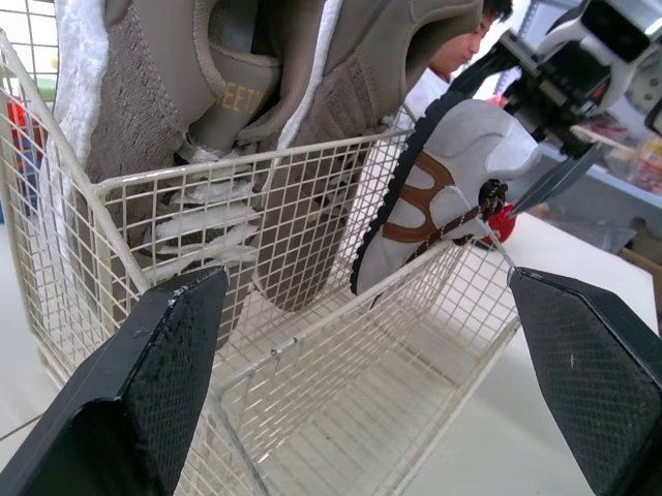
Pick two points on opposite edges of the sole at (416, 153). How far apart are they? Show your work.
Actual span: about 13.7 cm
Endpoints: (353, 266), (452, 92)
Span in pixels = sqrt((452 - 353)^2 + (266 - 92)^2) = 200 px
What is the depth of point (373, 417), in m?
0.31
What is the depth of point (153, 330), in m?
0.06
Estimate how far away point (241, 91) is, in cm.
17.3
